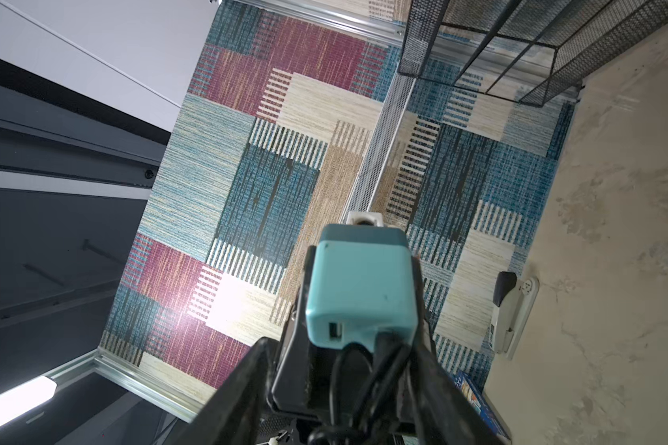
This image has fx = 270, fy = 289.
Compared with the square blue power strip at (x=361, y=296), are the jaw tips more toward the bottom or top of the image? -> bottom
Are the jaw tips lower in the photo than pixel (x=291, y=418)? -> no
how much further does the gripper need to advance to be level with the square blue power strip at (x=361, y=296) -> 7mm
